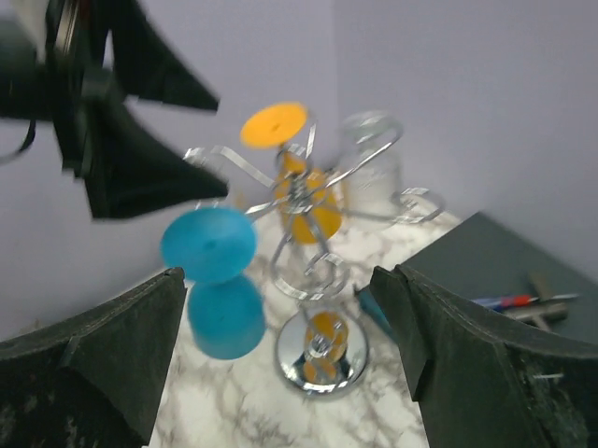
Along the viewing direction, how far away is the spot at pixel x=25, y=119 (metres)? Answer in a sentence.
I'd say 0.202 meters.

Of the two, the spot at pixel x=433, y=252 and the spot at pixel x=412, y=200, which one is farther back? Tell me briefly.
The spot at pixel x=412, y=200, I'd say.

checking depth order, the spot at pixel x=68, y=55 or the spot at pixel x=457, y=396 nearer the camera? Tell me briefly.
Going with the spot at pixel x=457, y=396.

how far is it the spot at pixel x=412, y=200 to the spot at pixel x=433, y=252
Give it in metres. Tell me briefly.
roughly 0.187 meters

